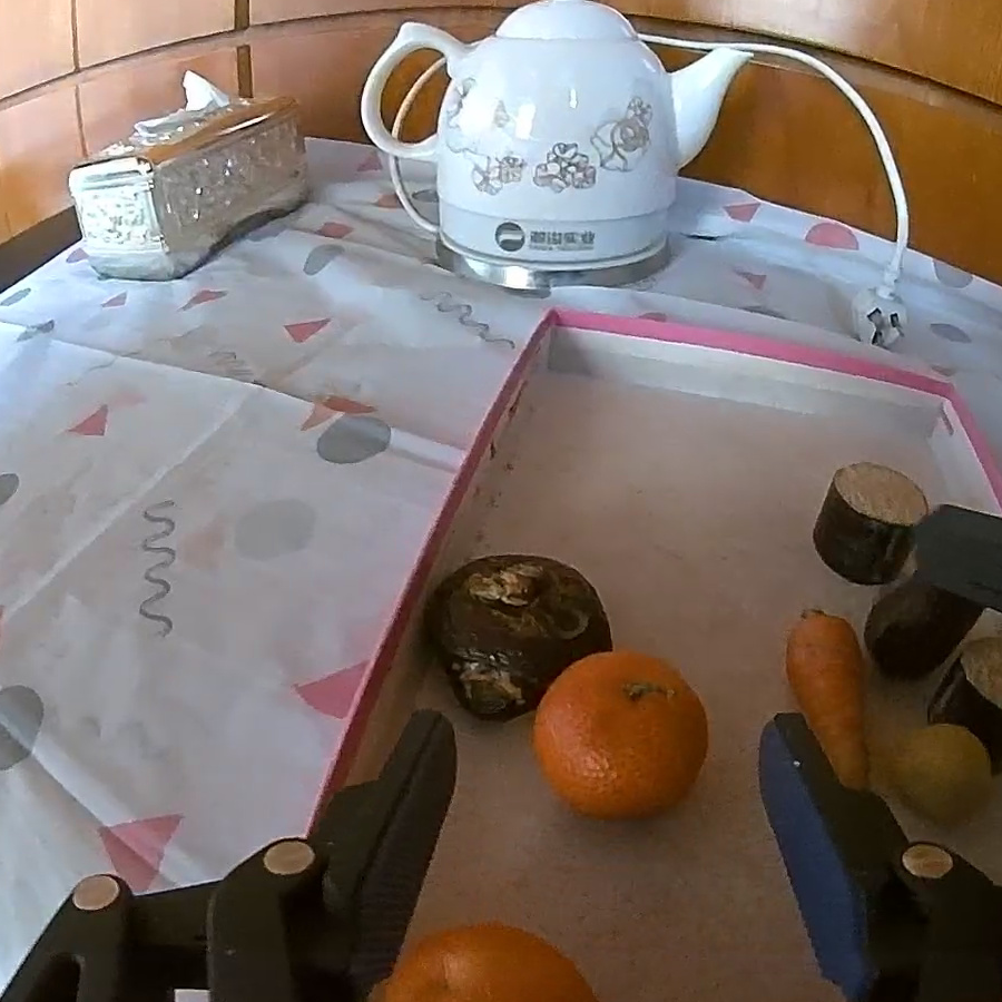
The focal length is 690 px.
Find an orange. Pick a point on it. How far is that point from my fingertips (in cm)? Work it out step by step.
Where the fingertips would meet: at (603, 718), depth ≈ 13.1 cm
Orange: at (620, 734), depth ≈ 13.7 cm
Ahead = object depth - fingertip depth = 13.7 - 13.1 = 0.6 cm
Right of the fingertips ≈ 0.4 cm
Down from the fingertips ≈ 0.5 cm
Distance = √(ahead² + right² + down²) = √(0.6² + 0.4² + 0.5²) = 0.9 cm
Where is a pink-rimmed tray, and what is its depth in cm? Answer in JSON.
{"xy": [433, 547], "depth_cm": 18.2}
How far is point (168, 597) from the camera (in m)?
0.191
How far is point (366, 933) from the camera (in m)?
0.067
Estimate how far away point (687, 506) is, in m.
0.239
